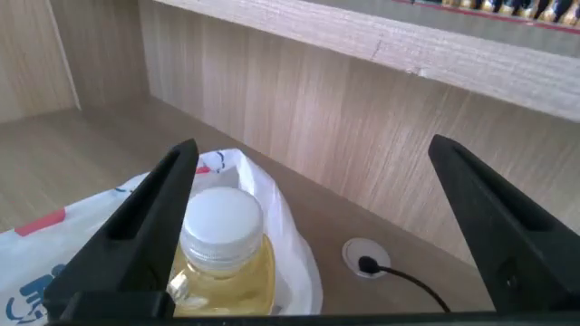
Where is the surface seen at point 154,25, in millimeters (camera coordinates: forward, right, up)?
(566, -255, 260)

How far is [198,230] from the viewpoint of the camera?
5.22 inches

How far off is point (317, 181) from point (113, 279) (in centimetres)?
40.2

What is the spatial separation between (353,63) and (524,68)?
235 millimetres

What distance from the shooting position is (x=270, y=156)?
503 millimetres

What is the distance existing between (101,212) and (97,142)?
378 millimetres

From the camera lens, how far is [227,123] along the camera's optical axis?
0.54m

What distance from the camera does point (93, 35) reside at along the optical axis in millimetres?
521

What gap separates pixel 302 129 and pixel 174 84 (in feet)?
1.03

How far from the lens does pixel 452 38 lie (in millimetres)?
150

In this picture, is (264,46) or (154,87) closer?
(264,46)

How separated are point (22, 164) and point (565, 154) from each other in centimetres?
66.4

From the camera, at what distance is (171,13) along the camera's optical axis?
20.72 inches

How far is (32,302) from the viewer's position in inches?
6.73

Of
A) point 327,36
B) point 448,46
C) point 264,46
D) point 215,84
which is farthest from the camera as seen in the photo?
point 215,84

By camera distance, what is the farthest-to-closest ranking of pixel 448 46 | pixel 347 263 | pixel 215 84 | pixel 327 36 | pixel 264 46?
pixel 215 84 > pixel 264 46 > pixel 347 263 > pixel 327 36 > pixel 448 46

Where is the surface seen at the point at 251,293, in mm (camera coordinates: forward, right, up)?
(154, -19, -70)

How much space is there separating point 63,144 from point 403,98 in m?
0.54

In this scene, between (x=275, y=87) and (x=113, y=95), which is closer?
(x=275, y=87)

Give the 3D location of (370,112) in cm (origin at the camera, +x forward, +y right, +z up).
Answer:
(36.9, 10.4, 6.0)

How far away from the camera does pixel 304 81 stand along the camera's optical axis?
411mm

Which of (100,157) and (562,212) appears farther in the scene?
(100,157)

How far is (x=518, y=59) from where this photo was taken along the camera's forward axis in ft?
0.46
